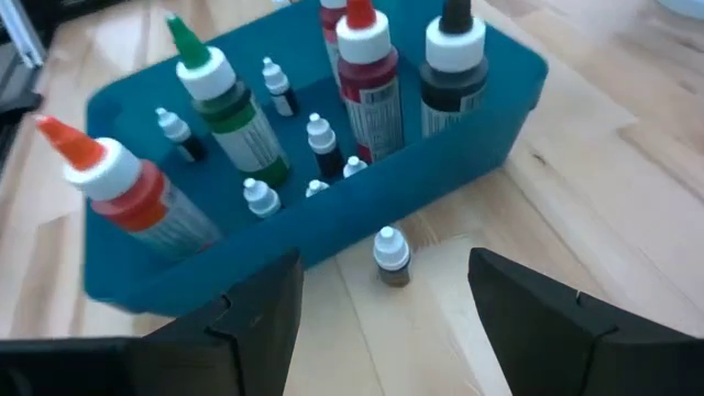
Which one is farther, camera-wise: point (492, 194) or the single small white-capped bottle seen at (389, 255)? That would be point (492, 194).
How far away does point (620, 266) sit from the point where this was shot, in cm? It's about 18.6 centimetres away.
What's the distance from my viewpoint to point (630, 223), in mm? It's roughly 198 millimetres from the lens.
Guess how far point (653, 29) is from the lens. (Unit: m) Estimated at 0.283 metres.
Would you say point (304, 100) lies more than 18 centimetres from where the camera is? yep
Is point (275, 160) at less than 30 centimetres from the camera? yep
